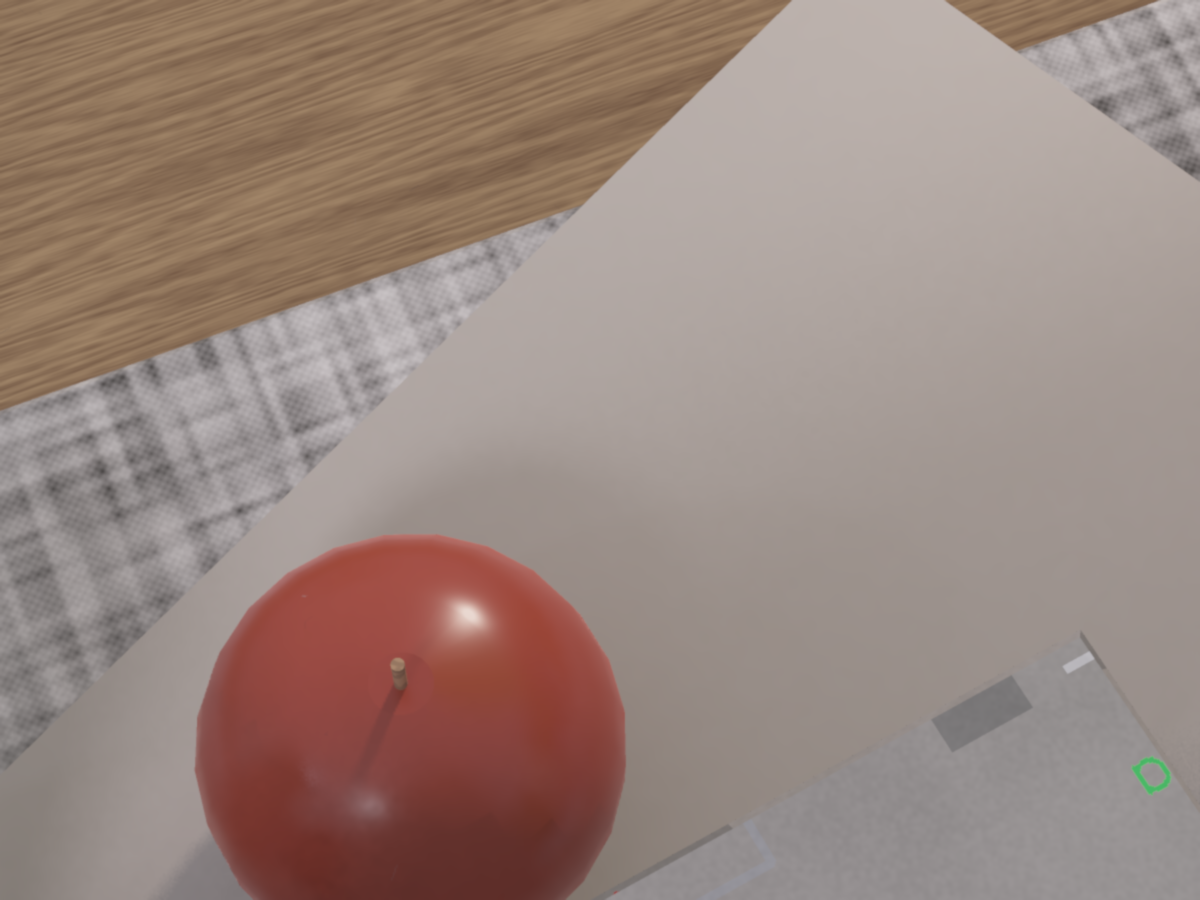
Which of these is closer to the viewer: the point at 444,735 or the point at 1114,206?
point at 444,735
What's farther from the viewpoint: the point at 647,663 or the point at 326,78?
point at 326,78
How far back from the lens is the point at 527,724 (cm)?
46.3
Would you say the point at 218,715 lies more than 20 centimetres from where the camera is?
Yes.
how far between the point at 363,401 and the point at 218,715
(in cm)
11.4
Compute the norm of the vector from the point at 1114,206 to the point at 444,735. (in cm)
22.9
